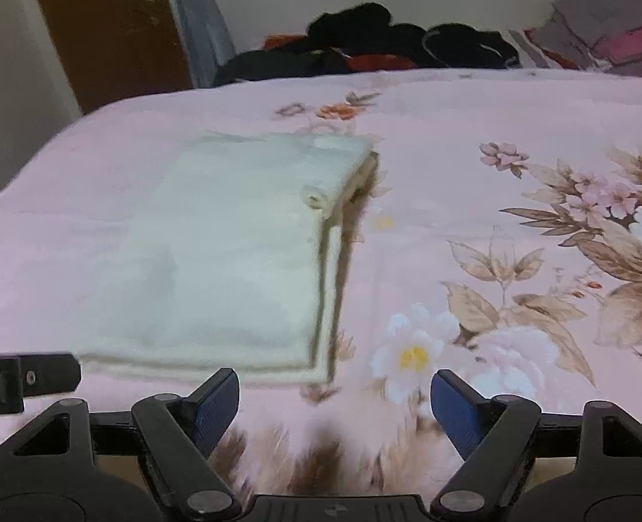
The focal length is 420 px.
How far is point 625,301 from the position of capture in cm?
23.9

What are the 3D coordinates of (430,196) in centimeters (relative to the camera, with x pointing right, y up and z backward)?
(9.4, 5.6, -35.9)

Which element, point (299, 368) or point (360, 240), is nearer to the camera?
point (299, 368)

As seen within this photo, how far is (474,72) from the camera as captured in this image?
22.40 inches

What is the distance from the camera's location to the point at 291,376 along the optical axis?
0.841 ft

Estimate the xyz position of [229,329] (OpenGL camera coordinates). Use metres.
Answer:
(-0.064, -0.047, -0.293)

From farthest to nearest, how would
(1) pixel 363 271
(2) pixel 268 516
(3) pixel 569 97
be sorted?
1. (3) pixel 569 97
2. (1) pixel 363 271
3. (2) pixel 268 516

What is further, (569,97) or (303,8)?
(303,8)

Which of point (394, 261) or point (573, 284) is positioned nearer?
point (573, 284)

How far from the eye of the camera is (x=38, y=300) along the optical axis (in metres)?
0.35

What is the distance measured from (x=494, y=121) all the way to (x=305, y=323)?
12.81 inches

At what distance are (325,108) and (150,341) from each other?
365mm

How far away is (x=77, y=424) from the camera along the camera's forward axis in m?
0.07

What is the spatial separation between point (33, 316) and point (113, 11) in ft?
7.23

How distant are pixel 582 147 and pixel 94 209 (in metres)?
0.55

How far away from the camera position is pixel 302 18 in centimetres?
184.1

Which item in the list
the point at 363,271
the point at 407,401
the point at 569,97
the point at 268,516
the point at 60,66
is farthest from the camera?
the point at 60,66

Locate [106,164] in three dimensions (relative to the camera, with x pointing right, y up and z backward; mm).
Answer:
(-300, 137, -540)

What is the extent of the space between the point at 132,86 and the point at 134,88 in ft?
0.06

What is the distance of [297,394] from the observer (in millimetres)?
246

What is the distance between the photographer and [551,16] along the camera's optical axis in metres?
1.59

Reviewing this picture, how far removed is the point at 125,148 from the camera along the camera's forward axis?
1.842 ft

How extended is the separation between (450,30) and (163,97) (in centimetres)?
95.4
